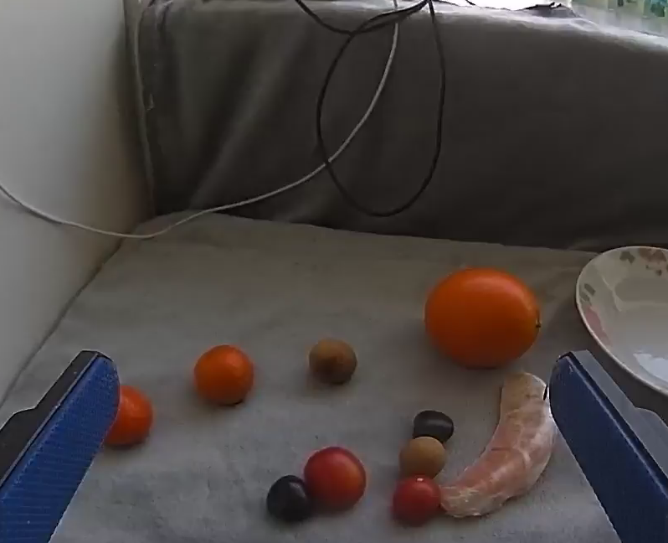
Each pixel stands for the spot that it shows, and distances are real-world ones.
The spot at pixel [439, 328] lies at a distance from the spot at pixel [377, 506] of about 12.0 cm.
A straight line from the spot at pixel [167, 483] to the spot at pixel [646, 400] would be 30.7 cm long.
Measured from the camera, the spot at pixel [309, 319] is 37.1 cm away.
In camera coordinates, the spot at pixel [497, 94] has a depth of 39.1 cm.
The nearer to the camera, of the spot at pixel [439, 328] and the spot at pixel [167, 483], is the spot at pixel [167, 483].
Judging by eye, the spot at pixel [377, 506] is 25.3 cm from the camera.
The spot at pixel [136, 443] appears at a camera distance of 27.6 cm.
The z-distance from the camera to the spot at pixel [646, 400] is 30.0 cm.
